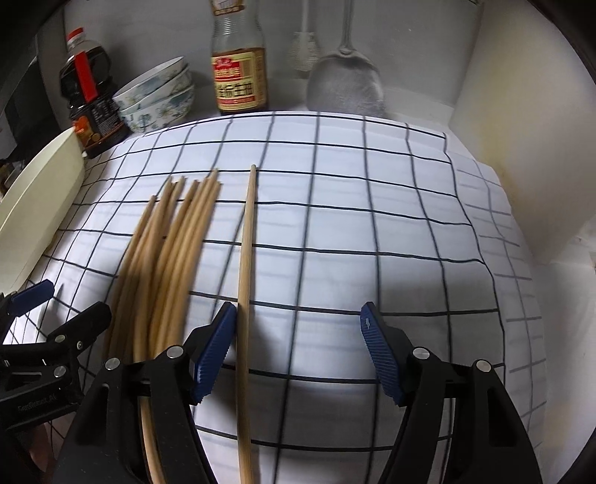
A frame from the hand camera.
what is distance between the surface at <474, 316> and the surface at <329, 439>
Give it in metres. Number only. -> 0.115
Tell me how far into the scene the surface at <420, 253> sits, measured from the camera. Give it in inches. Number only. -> 5.6
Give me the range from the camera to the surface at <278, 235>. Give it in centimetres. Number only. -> 15.3
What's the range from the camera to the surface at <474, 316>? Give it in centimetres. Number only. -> 11.3
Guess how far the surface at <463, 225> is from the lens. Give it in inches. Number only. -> 6.1
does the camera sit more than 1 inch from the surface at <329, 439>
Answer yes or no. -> Yes.
